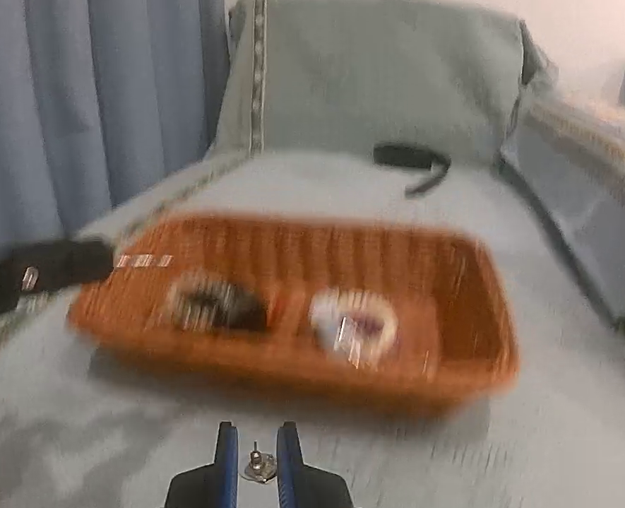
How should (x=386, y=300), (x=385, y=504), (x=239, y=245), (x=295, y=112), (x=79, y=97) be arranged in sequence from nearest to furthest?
(x=385, y=504) < (x=386, y=300) < (x=239, y=245) < (x=79, y=97) < (x=295, y=112)

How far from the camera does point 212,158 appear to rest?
3.409 feet

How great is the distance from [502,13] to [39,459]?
128.5 centimetres

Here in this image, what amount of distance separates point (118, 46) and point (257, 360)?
0.781 m

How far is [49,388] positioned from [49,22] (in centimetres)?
65.4

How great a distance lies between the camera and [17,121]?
1.771 feet

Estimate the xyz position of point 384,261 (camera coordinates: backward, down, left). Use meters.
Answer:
(-0.375, 0.005, -0.062)

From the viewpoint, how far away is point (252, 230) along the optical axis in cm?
39.4

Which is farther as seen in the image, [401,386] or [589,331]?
[589,331]

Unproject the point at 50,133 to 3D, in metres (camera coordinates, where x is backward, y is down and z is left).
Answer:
(-0.665, -0.240, 0.457)

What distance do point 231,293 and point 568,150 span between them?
67.1 cm

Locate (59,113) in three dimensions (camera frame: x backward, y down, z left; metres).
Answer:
(-0.659, -0.273, 0.436)

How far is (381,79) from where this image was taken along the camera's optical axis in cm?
103.6

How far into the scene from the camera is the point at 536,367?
31.7 cm

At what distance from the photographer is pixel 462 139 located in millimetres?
1019

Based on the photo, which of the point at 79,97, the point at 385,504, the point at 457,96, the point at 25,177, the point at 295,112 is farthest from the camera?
the point at 295,112

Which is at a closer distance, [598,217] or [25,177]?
[598,217]

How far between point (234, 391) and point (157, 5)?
978mm

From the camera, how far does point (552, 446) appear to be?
0.790 feet

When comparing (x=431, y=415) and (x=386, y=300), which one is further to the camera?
(x=386, y=300)

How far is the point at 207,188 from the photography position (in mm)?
763

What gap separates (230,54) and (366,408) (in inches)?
45.80

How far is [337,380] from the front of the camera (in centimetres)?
21.2
